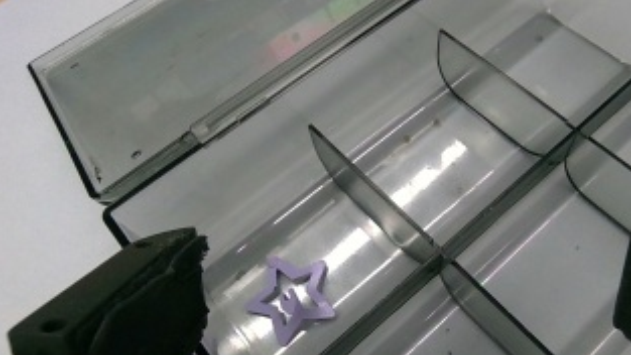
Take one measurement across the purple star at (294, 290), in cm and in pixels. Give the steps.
True size ≈ 2.6 cm
Edge pixels: (256, 314), (325, 272)
Size in pixels = √((325 - 256)² + (314 - 272)²) = 81 px
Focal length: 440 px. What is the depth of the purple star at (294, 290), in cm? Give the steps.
Distance = focal length × true size / size in pixels = 440 × 2.6 / 81 = 14.1 cm
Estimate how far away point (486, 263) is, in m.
0.145
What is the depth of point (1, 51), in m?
0.198
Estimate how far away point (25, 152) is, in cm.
17.5
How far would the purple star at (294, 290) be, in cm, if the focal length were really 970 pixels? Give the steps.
Distance = focal length × true size / size in pixels = 970 × 2.6 / 81 = 31.1 cm
